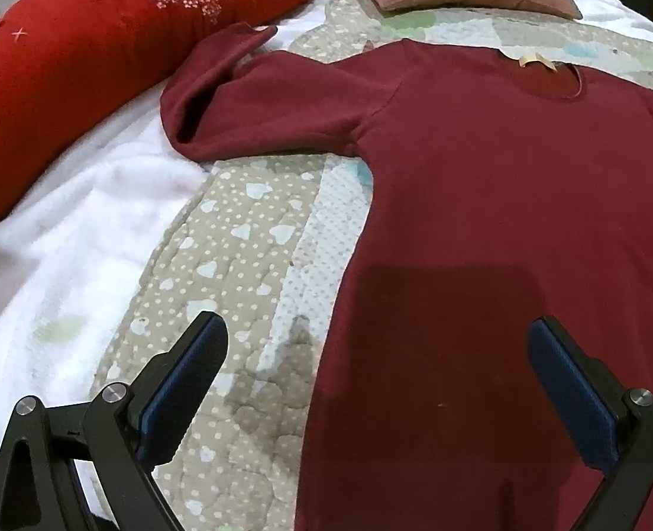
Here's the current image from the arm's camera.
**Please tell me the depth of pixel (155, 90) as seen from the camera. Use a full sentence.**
The distance between the lens and pixel (155, 90) is 35.1 cm.

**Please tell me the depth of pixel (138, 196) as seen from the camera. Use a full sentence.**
The distance between the lens and pixel (138, 196) is 26.5 cm.

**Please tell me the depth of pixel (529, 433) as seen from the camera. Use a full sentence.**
The distance between the lens and pixel (529, 433) is 13.4 cm.

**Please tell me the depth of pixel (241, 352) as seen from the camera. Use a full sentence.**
The distance between the lens and pixel (241, 352) is 18.1 cm.

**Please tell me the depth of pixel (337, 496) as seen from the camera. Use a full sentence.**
The distance between the lens and pixel (337, 496) is 13.2 cm.

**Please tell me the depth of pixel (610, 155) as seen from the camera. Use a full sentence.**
The distance between the lens and pixel (610, 155) is 22.2 cm.

